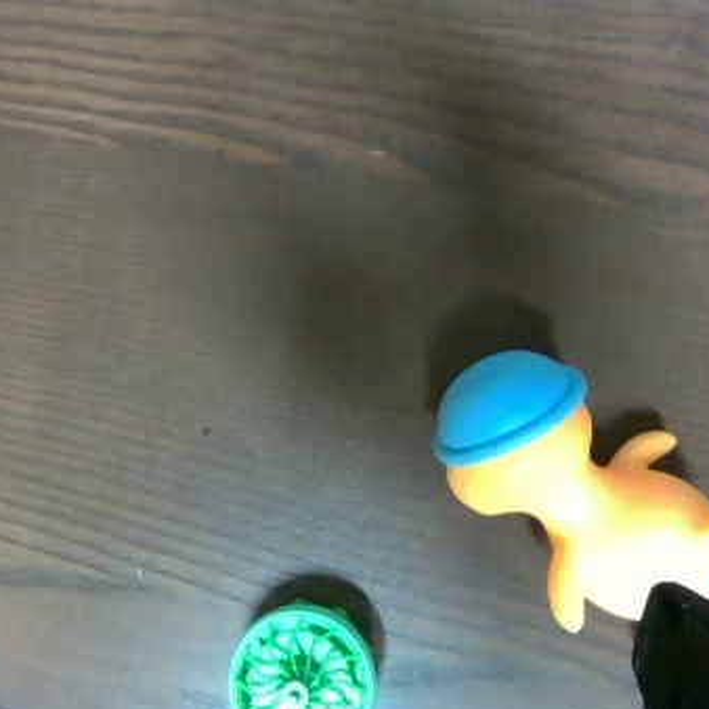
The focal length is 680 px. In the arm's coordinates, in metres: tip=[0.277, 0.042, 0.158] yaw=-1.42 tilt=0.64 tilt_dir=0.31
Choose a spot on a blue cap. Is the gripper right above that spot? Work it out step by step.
Blue cap: pixel (517, 395)
Going straight down, the gripper lands at: (349, 542)
Error right in the picture ≈ 0.055 m
Error up in the picture ≈ 0.049 m
Picture right, in the arm's axes = (cos(yaw), sin(yaw)) = (cos(-1.42), sin(-1.42)) = (0.150, -0.989)
Picture up, in the arm's axes = (-sin(yaw), cos(yaw)) = (0.989, 0.150)
Move = error right × picture right + error up × picture up = 0.055 × (0.150, -0.989) + 0.049 × (0.989, 0.150) = (0.057, -0.047) m
Goal = tip + move = (0.277, 0.042) + (0.057, -0.047) = (0.334, -0.005) m
Distance to move = √(0.057² + (-0.047)²) = 0.074 m
Lined up (within 0.02 m)? 0.074 ≥ 0.02, so no
